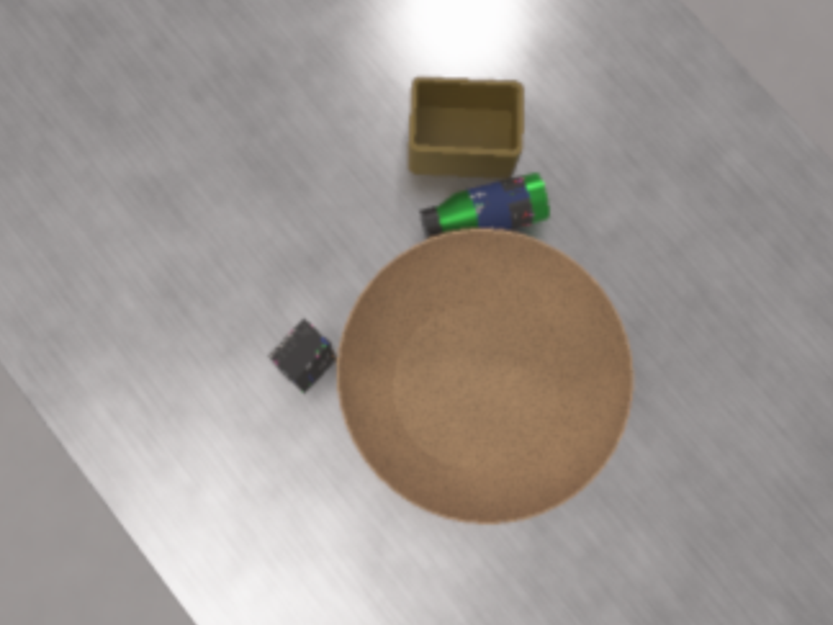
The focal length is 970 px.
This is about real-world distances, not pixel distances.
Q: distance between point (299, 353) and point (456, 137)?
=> ~10.3 inches.
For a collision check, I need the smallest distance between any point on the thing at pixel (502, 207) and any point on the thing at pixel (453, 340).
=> ~1.0 inches.
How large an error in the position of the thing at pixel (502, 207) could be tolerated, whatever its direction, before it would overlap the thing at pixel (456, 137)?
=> ~0.3 inches.
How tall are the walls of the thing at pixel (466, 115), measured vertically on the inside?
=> ~2.1 inches.
